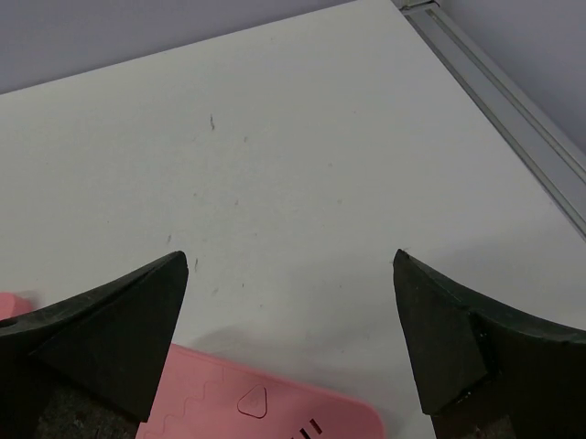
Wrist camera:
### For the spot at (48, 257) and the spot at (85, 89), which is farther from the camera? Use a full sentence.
Comparing the spot at (85, 89) and the spot at (48, 257), the more distant object is the spot at (85, 89).

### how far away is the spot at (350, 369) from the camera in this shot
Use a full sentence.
From where the picture was taken, the spot at (350, 369) is about 21.4 centimeters away.

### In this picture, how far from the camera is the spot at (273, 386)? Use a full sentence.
From the viewpoint of this photo, the spot at (273, 386) is 17.6 centimeters away.

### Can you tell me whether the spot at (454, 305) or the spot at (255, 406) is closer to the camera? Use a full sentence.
In the comparison between the spot at (454, 305) and the spot at (255, 406), the closer to the camera is the spot at (454, 305).

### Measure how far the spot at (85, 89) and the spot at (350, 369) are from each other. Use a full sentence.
As the crow flies, the spot at (85, 89) to the spot at (350, 369) is 43.4 centimeters.

